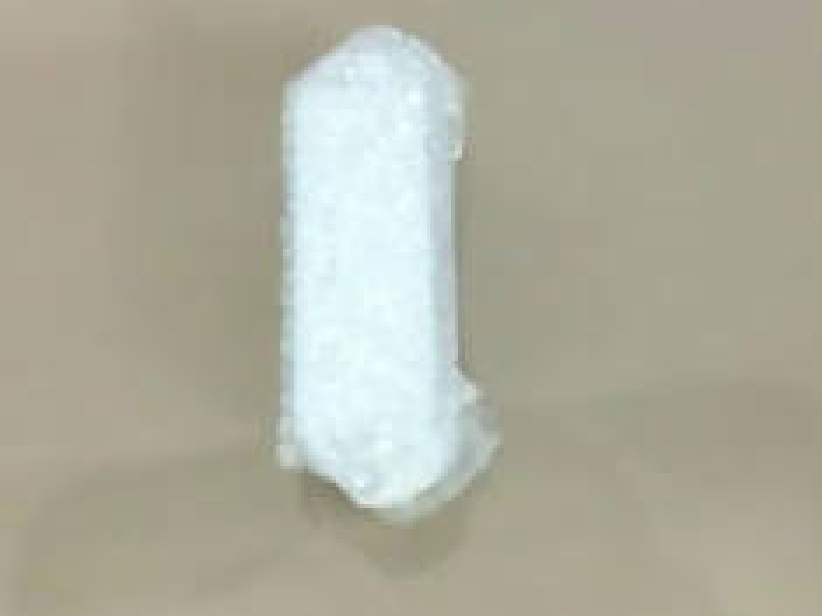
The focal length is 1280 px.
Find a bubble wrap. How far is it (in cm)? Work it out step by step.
Pixel: (386, 418)
Endpoints: (285, 274), (456, 274)
Size in pixels = 456 - 285 = 171 px
True size: about 5.8 cm
Depth = focal length * true size / size in pixels = 1280 * 5.8 / 171 = 43.4 cm
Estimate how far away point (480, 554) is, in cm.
48.1
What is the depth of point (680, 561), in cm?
48.3
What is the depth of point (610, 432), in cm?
49.8
